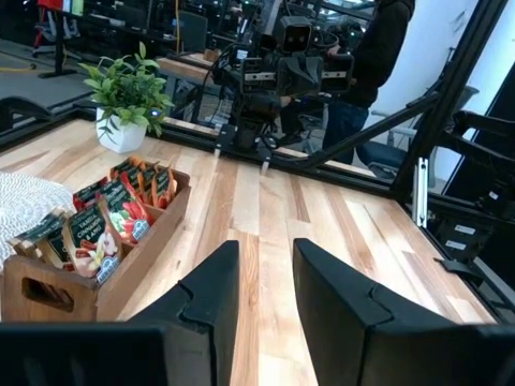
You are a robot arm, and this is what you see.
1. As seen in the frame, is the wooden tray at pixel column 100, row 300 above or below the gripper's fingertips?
The wooden tray at pixel column 100, row 300 appears below the gripper's fingertips in the frame.
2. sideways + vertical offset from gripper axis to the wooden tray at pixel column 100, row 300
Go 11.1 centimeters left and 10.4 centimeters down.
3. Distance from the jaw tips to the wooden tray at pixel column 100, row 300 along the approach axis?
It's 11.6 centimeters.
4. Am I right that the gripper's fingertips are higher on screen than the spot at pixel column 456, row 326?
Yes.
